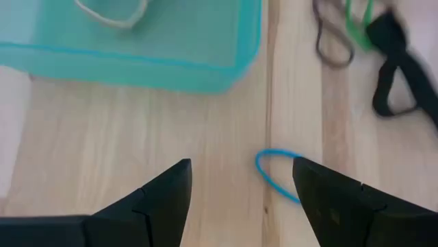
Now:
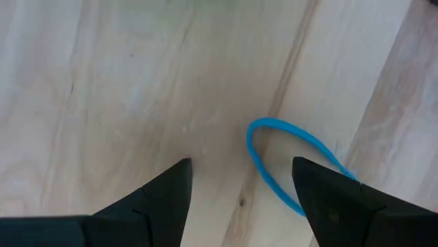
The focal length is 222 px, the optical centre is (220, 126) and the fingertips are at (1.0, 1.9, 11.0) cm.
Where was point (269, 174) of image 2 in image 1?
[278, 185]
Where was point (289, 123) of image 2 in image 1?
[279, 149]
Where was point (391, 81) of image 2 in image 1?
[329, 110]
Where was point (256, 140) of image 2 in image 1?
[262, 166]
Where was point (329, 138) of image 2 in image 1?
[307, 152]
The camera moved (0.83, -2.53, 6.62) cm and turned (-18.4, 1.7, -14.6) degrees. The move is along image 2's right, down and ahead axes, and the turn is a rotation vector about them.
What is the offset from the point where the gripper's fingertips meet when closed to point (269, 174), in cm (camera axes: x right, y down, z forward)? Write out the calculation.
Same point in image 1: (278, 185)
Lens distortion: small
Corrected for the turn = (278, 185) rotated by (18.4, -1.7, 14.6) degrees = (262, 124)
Shift in y = 124 - 174 = -50 px
Pixels from centre = 124 - 126 = -2 px
Depth = (focal length * move down - pixels from centre * move ahead) / shift = (222 * (-2.53) - (-2) * 6.62) / (-50) = (-561.66 - (-13.24)) / (-50) = -548.42 / (-50) = 11.0 cm
Right of the camera = (x - centre x) * depth / focal length = (269 - 220) * 11.0 / 222 = 2.4 cm
Down from the camera = (y - centre y) * depth / focal length = (174 - 126) * 11.0 / 222 = 2.4 cm
Offset = (right, down, depth) - fingertips = (2.4, 2.4, 11.0) - (1.0, 1.9, 11.0) = (1.4, 0.5, 0.0) cm
Between the fingers? yes
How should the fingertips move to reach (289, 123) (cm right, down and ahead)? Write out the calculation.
Same point in image 1: (279, 149)
Lens distortion: small
Corrected for the turn = (279, 149) rotated by (18.4, -1.7, 14.6) degrees = (274, 91)
Shift in y = 91 - 123 = -32 px
Pixels from centre = 91 - 126 = -35 px
Depth = (focal length * move down - pixels from centre * move ahead) / shift = (222 * (-2.53) - (-35) * 6.62) / (-32) = (-561.66 - (-231.7)) / (-32) = -329.96 / (-32) = 10.3 cm
Right of the camera = (x - centre x) * depth / focal length = (289 - 220) * 10.3 / 222 = 3.2 cm
Down from the camera = (y - centre y) * depth / focal length = (123 - 126) * 10.3 / 222 = -0.1 cm
Offset = (right, down, depth) - fingertips = (3.2, -0.1, 10.3) - (1.0, 1.9, 11.0) = (2.2, -2.0, -0.7) cm
Between the fingers? no
